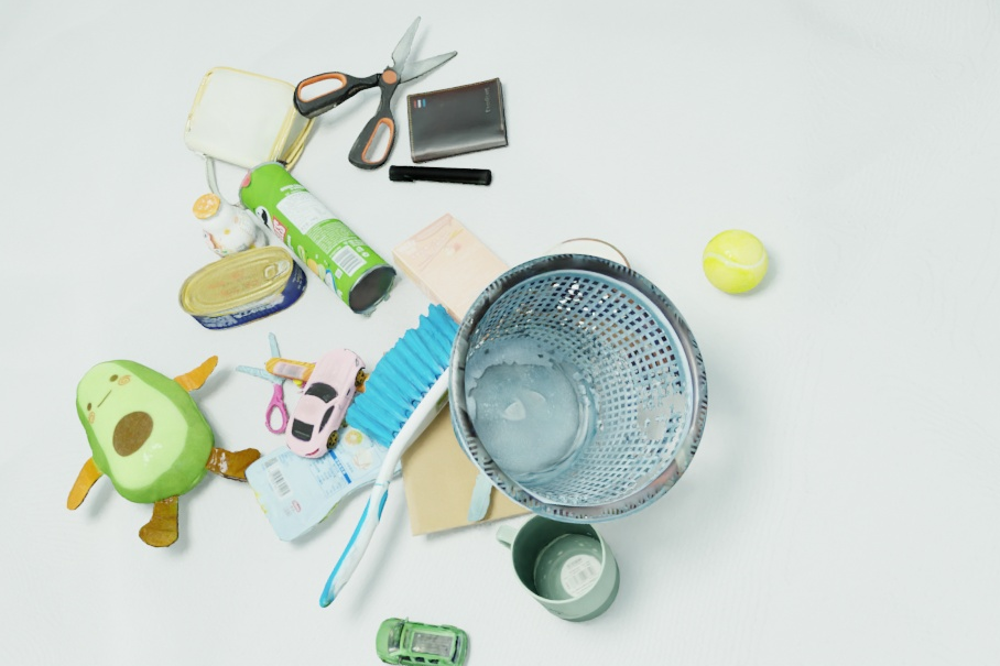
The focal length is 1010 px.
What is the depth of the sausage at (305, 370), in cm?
111.0
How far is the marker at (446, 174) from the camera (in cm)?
122.3
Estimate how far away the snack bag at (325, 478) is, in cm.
107.0
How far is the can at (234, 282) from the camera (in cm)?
120.7
